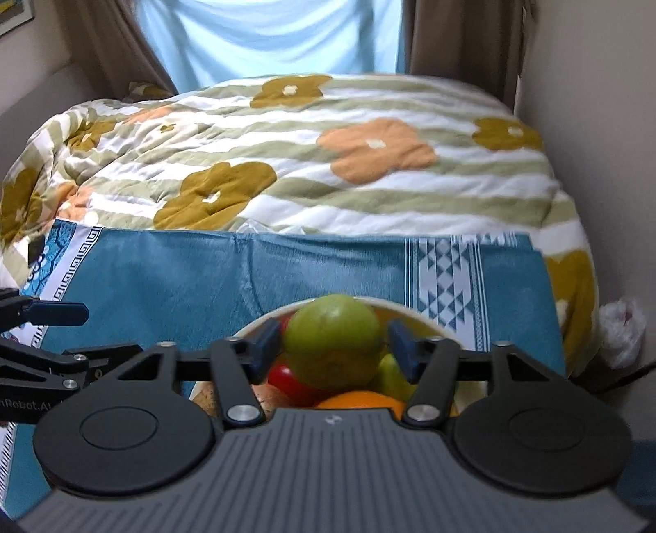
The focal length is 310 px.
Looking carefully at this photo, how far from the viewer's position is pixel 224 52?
47.88 inches

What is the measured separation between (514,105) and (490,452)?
4.665 ft

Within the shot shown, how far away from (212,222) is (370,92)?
668mm

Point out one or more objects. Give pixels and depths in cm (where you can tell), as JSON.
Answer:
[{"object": "white plastic bag", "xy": [620, 332]}, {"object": "green fruit", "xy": [332, 340], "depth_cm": 12.9}, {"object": "bowl", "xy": [414, 313], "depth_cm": 20.1}]

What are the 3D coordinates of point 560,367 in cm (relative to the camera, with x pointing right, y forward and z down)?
(18.3, 18.2, 9.1)

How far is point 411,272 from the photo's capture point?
10.34 inches

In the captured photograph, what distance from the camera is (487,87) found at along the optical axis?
106.2 centimetres

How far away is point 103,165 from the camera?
0.834 metres

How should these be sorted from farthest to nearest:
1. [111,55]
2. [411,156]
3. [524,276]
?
[111,55], [411,156], [524,276]

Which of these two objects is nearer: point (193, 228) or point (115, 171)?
point (193, 228)

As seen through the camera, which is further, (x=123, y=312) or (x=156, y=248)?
(x=156, y=248)

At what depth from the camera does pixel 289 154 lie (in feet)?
2.336

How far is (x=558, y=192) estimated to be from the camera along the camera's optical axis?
1.781ft

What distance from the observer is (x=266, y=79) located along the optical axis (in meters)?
1.043

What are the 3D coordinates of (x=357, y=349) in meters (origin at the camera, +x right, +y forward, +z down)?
(0.011, 0.131, 0.042)

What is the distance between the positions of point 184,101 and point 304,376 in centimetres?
122.9

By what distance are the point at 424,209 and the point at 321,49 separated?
1.093 metres

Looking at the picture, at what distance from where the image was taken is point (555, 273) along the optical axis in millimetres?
428
